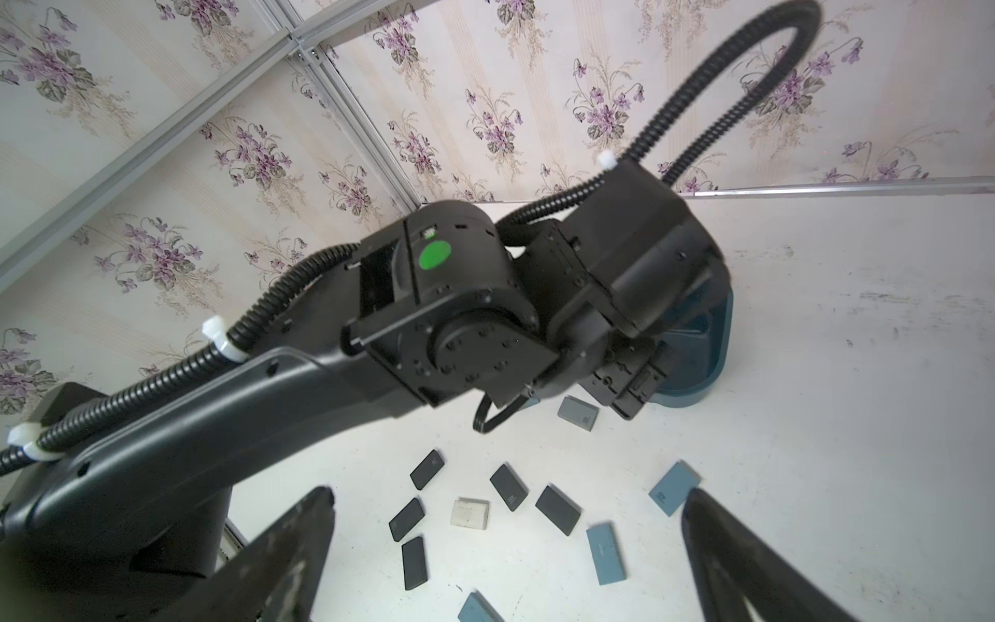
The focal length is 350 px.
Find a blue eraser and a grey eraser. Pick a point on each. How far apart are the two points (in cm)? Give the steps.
Blue eraser: at (679, 482), depth ≈ 35.1 cm
Grey eraser: at (578, 411), depth ≈ 43.1 cm
Offset across the image ≈ 9.5 cm
Depth offset = 43.1 - 35.1 = 8.0 cm
Total distance = sqrt(offset across the image^2 + depth offset^2) = sqrt(9.5^2 + 8.0^2) = 12.4 cm
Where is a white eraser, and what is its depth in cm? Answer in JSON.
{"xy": [471, 510], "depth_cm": 41.9}
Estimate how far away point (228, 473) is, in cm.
16.2
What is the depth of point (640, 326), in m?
0.17
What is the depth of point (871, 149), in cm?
45.4
